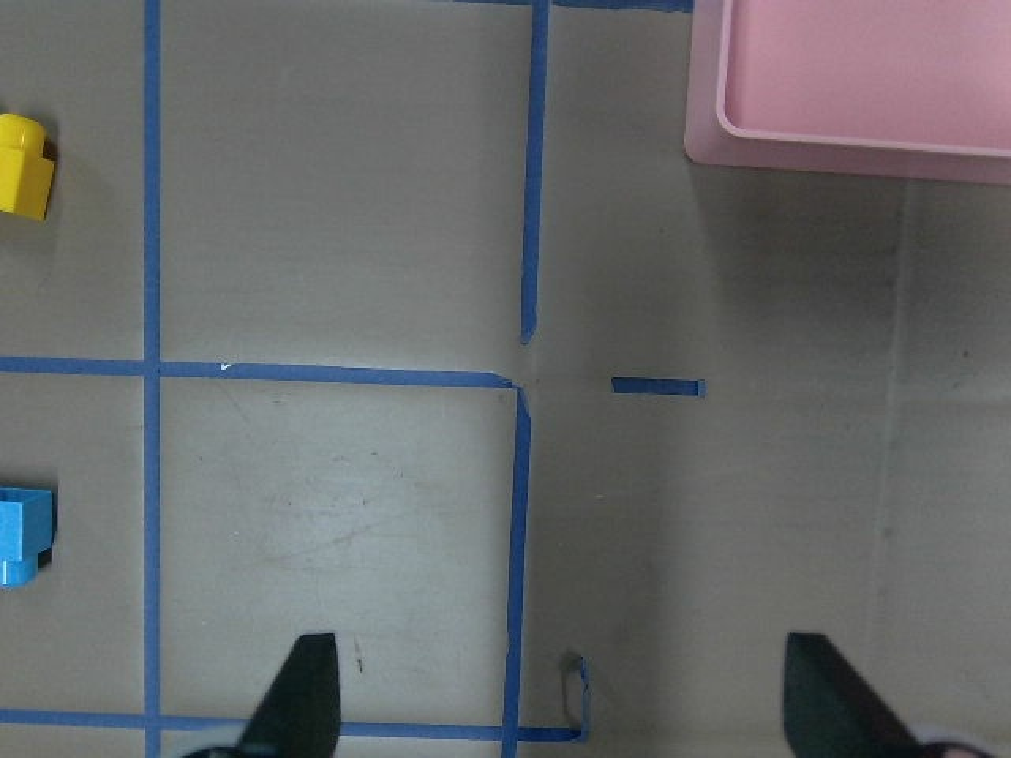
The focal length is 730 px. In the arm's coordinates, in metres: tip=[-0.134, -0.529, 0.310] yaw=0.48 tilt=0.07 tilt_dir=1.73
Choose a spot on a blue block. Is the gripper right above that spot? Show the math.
Blue block: at (26, 509)
Going straight down, the gripper lands at: (521, 449)
Gap right in the picture: about -0.308 m
Gap up in the picture: about -0.027 m
Picture right, in the arm's axes = (cos(yaw), sin(yaw)) = (cos(0.48), sin(0.48)) = (0.887, 0.462)
Picture up, in the arm's axes = (-sin(yaw), cos(yaw)) = (-0.462, 0.887)
Move = gap right * picture right + gap up * picture up = -0.308 * (0.887, 0.462) + (-0.027) * (-0.462, 0.887) = (-0.261, -0.166) m
Target = tip + move = (-0.134, -0.529) + (-0.261, -0.166) = (-0.395, -0.695) m
Distance to move = sqrt((-0.261)^2 + (-0.166)^2) = 0.309 m
Lined up (within 0.02 m)? 0.309 >= 0.02, so no
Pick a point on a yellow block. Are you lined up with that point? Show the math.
Yellow block: at (26, 172)
Going straight down, the gripper lands at: (521, 449)
Gap right in the picture: about -0.292 m
Gap up in the picture: about 0.177 m
Picture right, in the arm's axes = (cos(yaw), sin(yaw)) = (cos(0.48), sin(0.48)) = (0.887, 0.462)
Picture up, in the arm's axes = (-sin(yaw), cos(yaw)) = (-0.462, 0.887)
Move = gap right * picture right + gap up * picture up = -0.292 * (0.887, 0.462) + 0.177 * (-0.462, 0.887) = (-0.341, 0.022) m
Target = tip + move = (-0.134, -0.529) + (-0.341, 0.022) = (-0.475, -0.507) m
Distance to move = sqrt((-0.341)^2 + 0.022^2) = 0.342 m
Lined up (within 0.02 m)? 0.342 >= 0.02, so no
